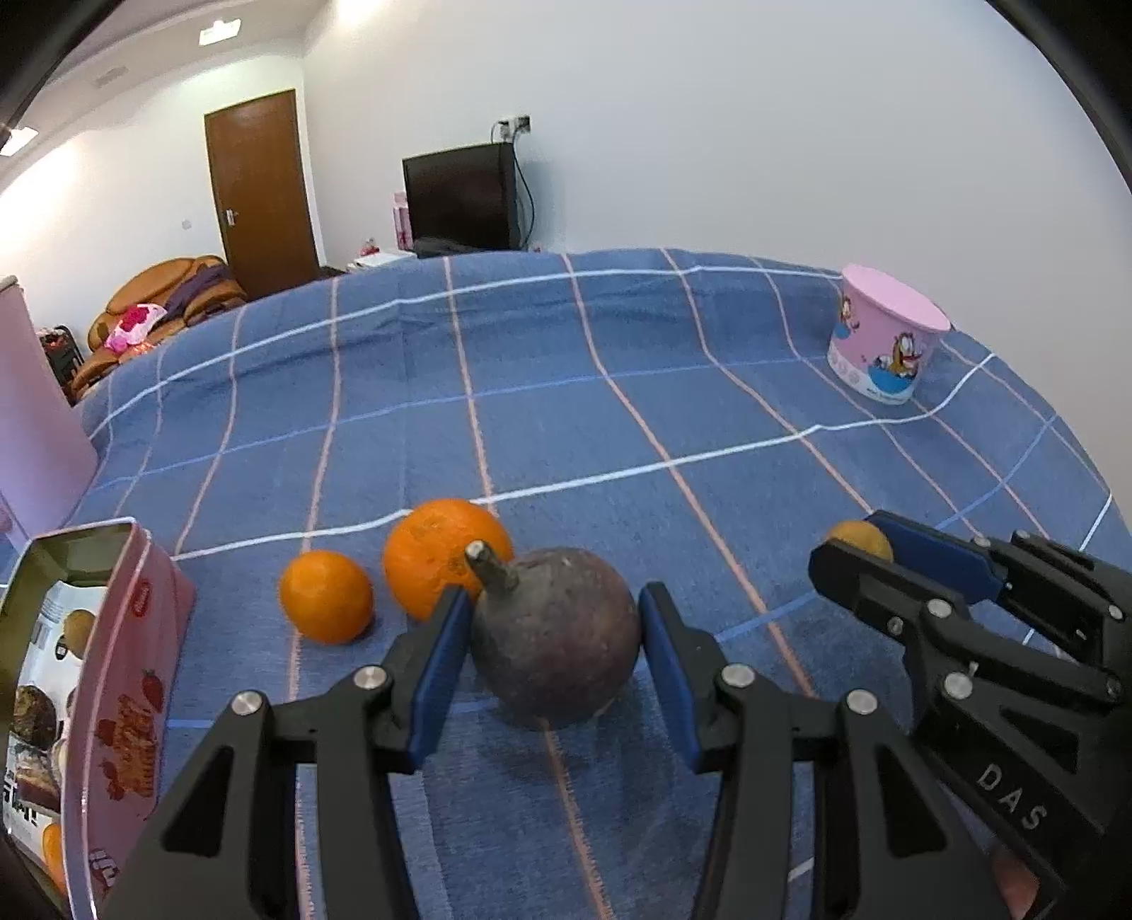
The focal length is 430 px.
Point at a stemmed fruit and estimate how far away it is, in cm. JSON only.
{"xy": [556, 637], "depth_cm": 9.6}
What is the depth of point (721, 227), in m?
0.92
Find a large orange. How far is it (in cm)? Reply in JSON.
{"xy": [443, 556], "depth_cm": 13.2}
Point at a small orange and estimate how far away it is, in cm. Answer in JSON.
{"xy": [326, 596], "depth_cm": 12.9}
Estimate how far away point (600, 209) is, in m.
1.17
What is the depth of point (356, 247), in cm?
271.9
